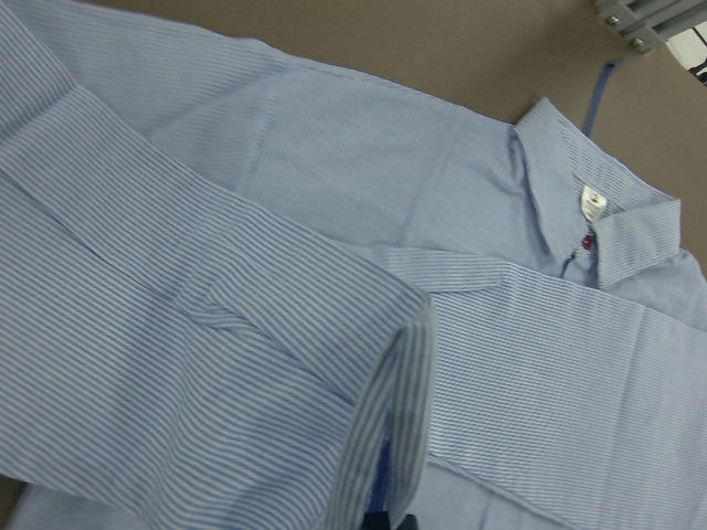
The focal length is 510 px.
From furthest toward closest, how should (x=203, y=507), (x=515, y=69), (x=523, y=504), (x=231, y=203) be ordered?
(x=515, y=69)
(x=523, y=504)
(x=231, y=203)
(x=203, y=507)

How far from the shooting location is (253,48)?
0.976 feet

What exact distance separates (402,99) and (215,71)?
4.76 inches

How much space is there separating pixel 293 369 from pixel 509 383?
0.551ft

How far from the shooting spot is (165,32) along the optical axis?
277mm

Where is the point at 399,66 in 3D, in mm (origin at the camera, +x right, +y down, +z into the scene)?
(30, -133, 340)

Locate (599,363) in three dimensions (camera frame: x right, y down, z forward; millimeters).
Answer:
(189, 74, 395)

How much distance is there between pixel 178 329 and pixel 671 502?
41.1cm

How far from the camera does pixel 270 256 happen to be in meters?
0.273

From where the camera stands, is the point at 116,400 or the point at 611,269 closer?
the point at 116,400

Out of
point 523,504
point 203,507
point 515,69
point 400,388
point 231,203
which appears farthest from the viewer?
point 515,69

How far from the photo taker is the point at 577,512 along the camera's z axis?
372 millimetres

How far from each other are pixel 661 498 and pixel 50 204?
47.6cm

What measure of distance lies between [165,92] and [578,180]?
0.307 meters

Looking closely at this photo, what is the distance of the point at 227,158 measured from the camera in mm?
286

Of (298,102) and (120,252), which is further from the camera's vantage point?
(298,102)

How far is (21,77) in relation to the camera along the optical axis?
0.246 metres

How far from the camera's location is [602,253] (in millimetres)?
400

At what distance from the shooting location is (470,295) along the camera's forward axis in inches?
13.58

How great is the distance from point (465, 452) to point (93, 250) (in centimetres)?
25.2

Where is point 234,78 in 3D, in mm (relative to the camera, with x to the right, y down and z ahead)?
(-68, -107, 291)

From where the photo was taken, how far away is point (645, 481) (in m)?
0.403

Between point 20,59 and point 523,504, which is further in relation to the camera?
point 523,504
